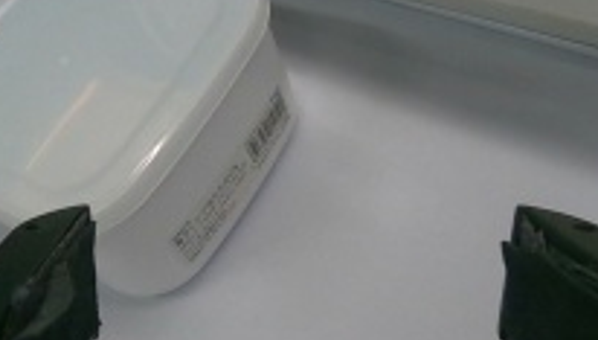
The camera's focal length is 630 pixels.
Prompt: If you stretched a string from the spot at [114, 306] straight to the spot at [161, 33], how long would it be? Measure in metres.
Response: 0.101

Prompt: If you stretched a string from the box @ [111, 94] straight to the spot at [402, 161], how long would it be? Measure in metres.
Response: 0.104

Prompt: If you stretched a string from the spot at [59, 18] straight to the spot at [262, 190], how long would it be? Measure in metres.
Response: 0.098

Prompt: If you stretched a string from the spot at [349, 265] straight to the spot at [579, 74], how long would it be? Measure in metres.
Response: 0.106

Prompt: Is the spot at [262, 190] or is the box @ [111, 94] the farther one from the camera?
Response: spot at [262, 190]

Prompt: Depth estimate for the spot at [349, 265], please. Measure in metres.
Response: 0.214

